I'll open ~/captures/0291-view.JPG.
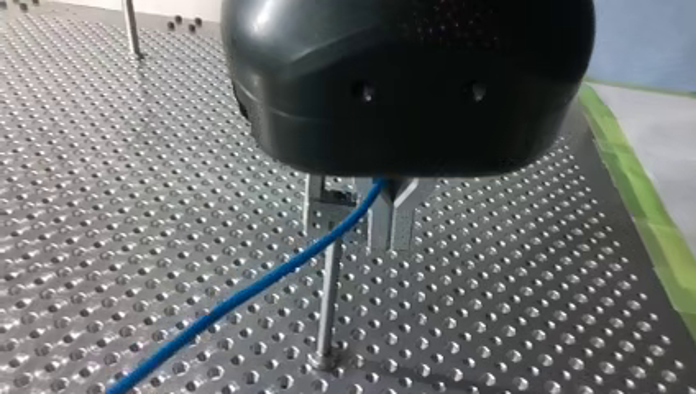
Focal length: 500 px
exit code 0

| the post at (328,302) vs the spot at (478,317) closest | The post at (328,302) |
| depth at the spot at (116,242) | 14.3 inches |
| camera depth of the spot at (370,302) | 13.5 inches |
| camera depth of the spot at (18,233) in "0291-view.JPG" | 14.2 inches |
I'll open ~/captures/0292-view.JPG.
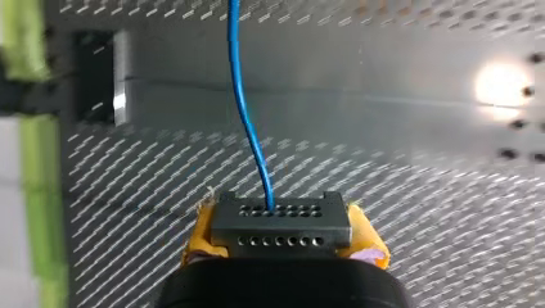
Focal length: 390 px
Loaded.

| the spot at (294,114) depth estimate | 16.1 inches |
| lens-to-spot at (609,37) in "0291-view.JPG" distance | 31.3 inches |
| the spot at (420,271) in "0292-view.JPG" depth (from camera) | 17.1 inches |
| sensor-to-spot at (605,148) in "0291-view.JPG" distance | 22.1 inches |
